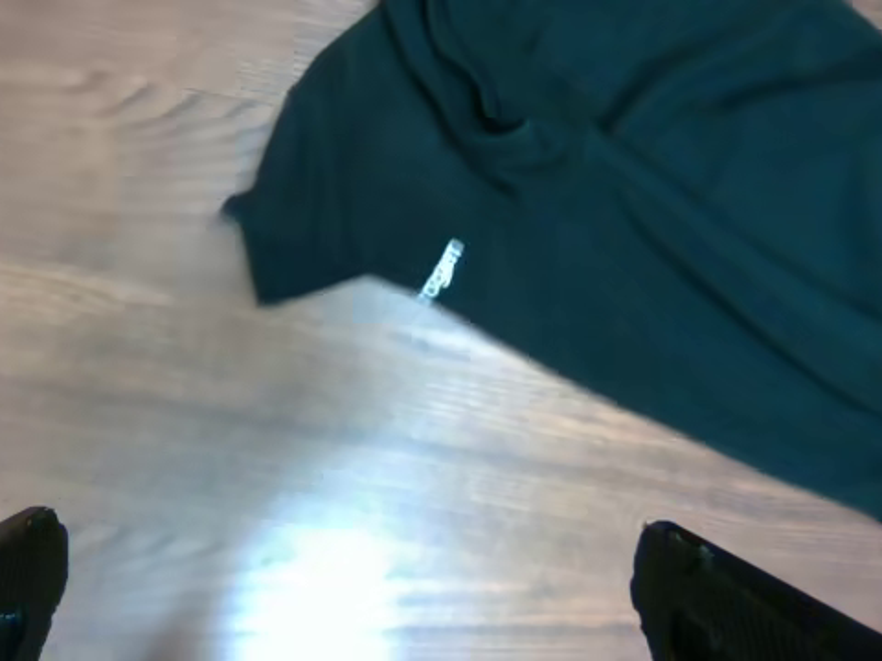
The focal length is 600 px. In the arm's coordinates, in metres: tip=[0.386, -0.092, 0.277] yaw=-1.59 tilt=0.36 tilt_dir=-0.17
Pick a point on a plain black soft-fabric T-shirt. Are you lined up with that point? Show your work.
Plain black soft-fabric T-shirt: at (666, 155)
Spot straight below the gripper: (328, 337)
Error right in the image ≈ 0.216 m
Error up in the image ≈ 0.117 m
Image right, in the arm's axes = (cos(yaw), sin(yaw)) = (cos(-1.59), sin(-1.59)) = (-0.019, -1.000)
Image up, in the arm's axes = (-sin(yaw), cos(yaw)) = (1.000, -0.019)
Move = error right × image right + error up × image up = 0.216 × (-0.019, -1.000) + 0.117 × (1.000, -0.019) = (0.113, -0.218) m
Goal = tip + move = (0.386, -0.092) + (0.113, -0.218) = (0.499, -0.310) m
Distance to move = √(0.113² + (-0.218)²) = 0.246 m
Lined up (within 0.02 m)? 0.246 ≥ 0.02, so no
